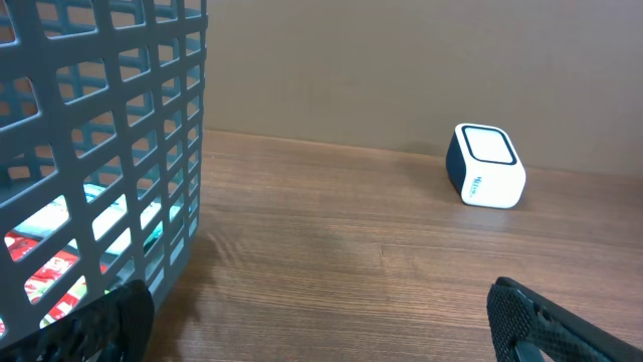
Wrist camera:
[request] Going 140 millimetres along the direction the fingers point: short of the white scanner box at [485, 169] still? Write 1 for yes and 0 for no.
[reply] 1
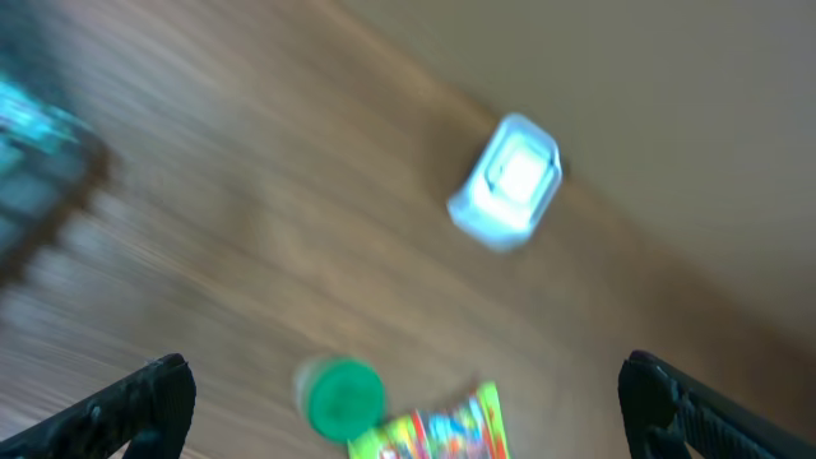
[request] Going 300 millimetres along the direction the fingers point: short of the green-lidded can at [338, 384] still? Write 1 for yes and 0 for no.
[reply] 0
